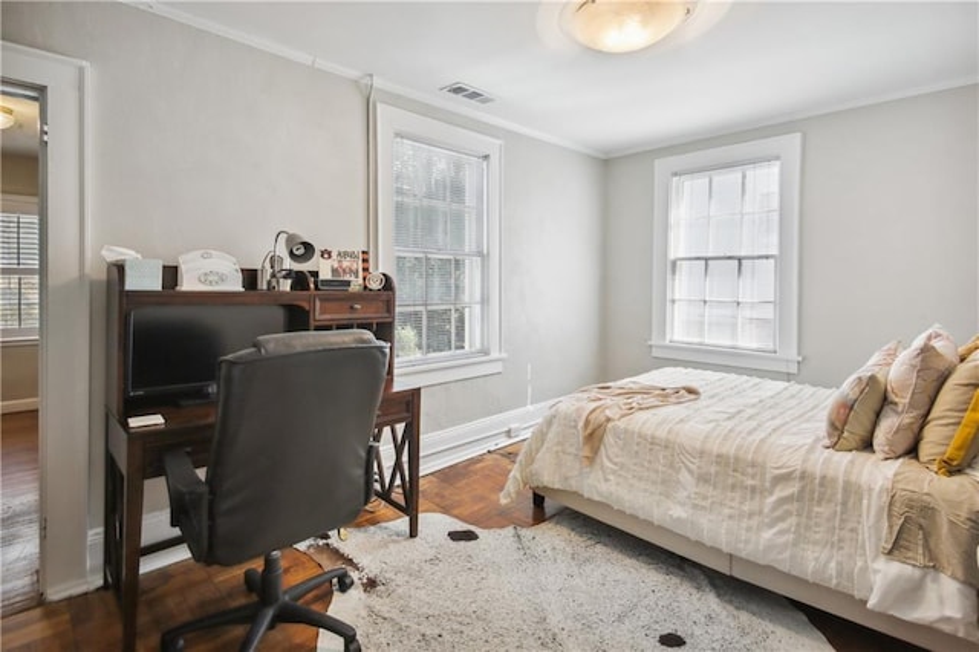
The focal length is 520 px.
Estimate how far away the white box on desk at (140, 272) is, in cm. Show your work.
Opposite edges: (123, 274), (163, 274)
Physical span ≈ 15.2 cm
Span in pixels = 163 − 123 = 40 px
Distance = focal length × physical span ÷ span in pixels = 520 × 15.2 ÷ 40 = 197.6 cm
